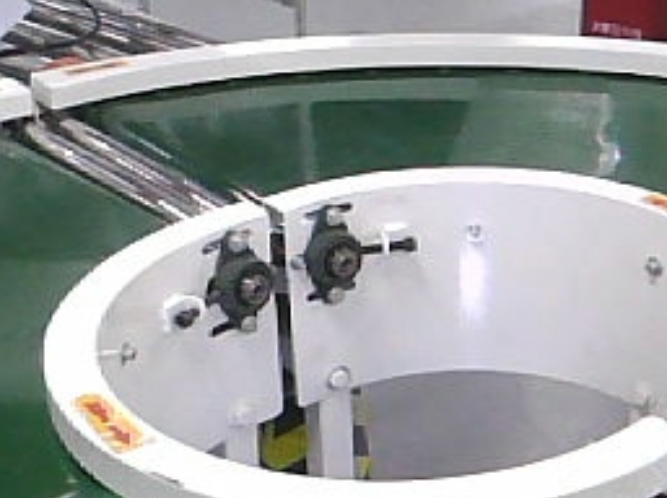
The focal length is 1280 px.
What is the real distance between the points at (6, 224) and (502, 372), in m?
0.551
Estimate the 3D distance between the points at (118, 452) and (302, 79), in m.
0.986
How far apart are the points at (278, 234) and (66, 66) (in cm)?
59.7
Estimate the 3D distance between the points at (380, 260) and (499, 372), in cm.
19.1
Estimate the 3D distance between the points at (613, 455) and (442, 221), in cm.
53.0
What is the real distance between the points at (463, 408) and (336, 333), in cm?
116.0
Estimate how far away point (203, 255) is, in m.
1.203
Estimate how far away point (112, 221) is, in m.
1.343
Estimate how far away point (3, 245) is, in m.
1.302
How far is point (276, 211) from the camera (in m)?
1.282
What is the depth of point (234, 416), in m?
1.293
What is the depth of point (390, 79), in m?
1.807
